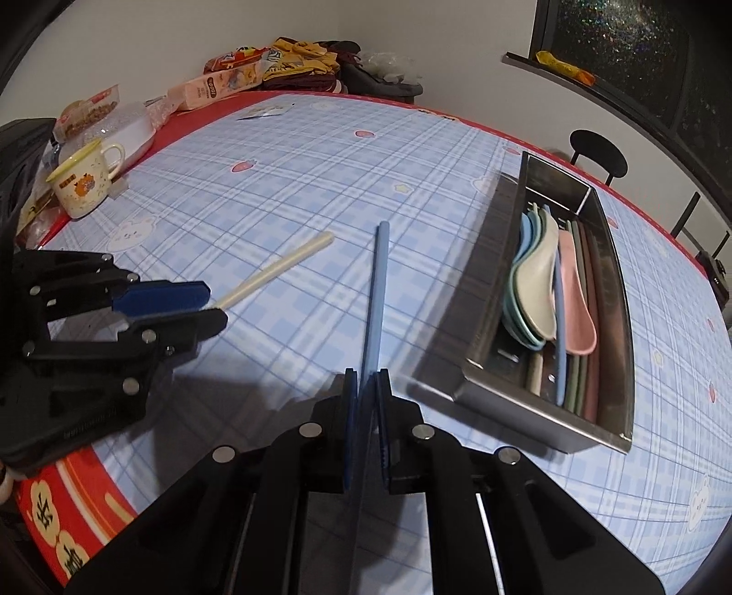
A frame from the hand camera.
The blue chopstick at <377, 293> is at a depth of 164 mm.
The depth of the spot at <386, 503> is 99 mm.
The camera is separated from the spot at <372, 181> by 243 mm.
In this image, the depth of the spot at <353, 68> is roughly 721 mm.
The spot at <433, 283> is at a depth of 171 mm.
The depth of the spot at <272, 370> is 133 mm.
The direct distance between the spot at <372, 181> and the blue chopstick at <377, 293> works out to 133 mm.
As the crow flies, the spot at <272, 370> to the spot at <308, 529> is 79 mm.
